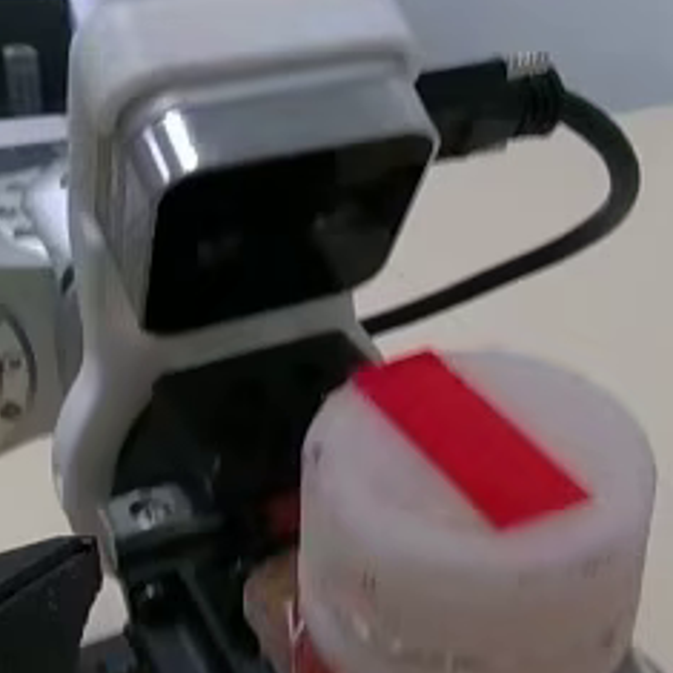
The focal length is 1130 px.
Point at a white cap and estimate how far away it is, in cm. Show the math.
Location: (471, 491)
Edges: (303, 532), (643, 546)
Size in pixels = √((643 - 303)² + (546 - 532)²) = 340 px
Physical size ≈ 3.8 cm
Depth = focal length × physical size / size in pixels = 1130 × 3.8 / 340 = 12.6 cm
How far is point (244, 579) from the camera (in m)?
0.171
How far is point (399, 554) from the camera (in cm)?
12.0
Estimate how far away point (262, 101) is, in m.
0.154
